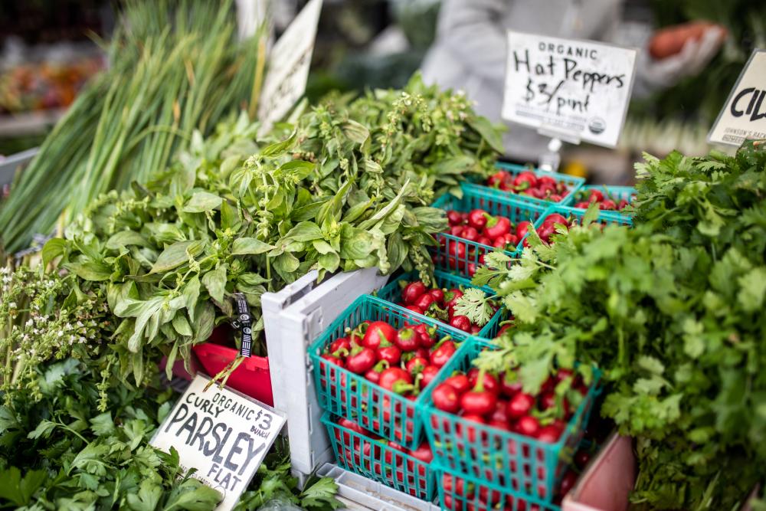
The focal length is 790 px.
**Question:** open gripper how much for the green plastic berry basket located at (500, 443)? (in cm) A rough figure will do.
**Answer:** 11cm

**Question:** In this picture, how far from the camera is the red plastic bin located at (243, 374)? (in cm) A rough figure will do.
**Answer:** 69cm

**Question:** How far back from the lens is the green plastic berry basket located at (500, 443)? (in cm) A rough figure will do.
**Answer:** 55cm

